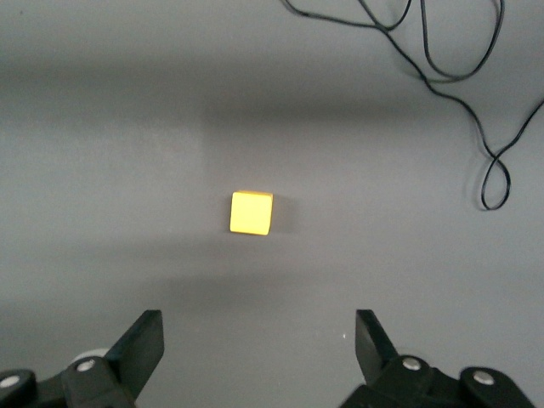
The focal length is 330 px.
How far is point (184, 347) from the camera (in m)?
0.499
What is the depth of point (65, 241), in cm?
48.7
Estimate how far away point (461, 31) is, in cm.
43.8
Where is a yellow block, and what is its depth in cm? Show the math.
Pixel: (252, 206)
Endpoints: (249, 233), (253, 191)
Size in pixels = √((253 − 249)² + (233 − 191)²) = 42 px
True size ≈ 5.4 cm
Depth = focal length × true size / size in pixels = 330 × 5.4 / 42 = 42.4 cm
